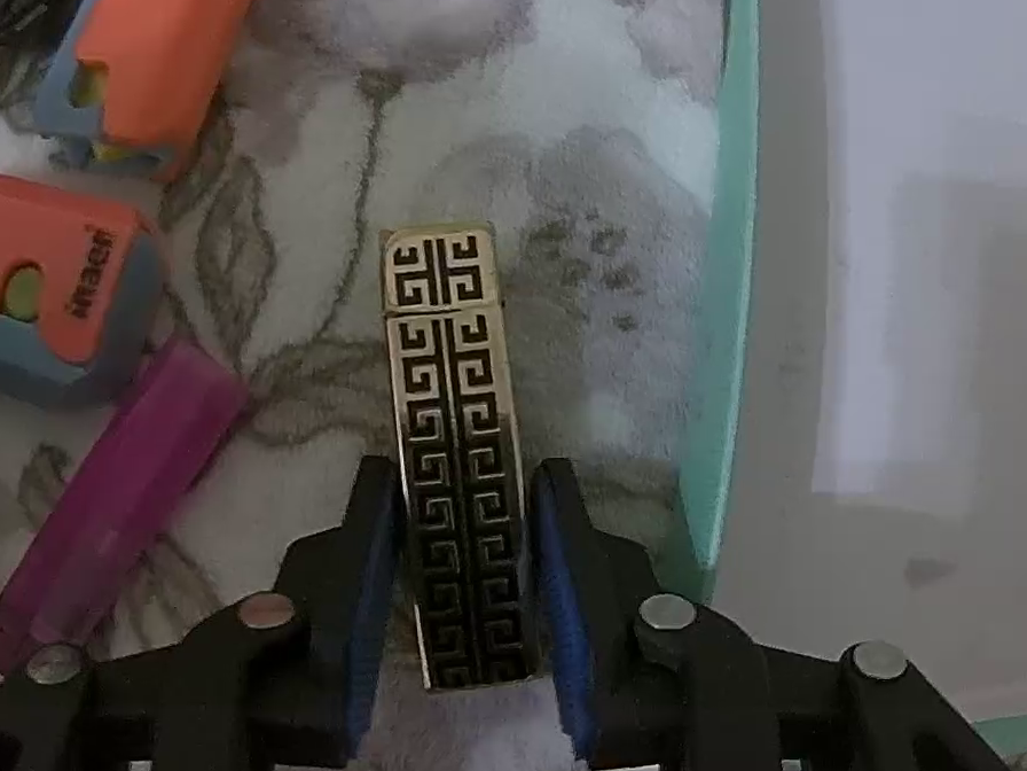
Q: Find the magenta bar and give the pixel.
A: (119, 496)
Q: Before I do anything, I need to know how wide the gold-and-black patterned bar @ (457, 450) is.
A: 0.8 in
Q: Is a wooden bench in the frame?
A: no
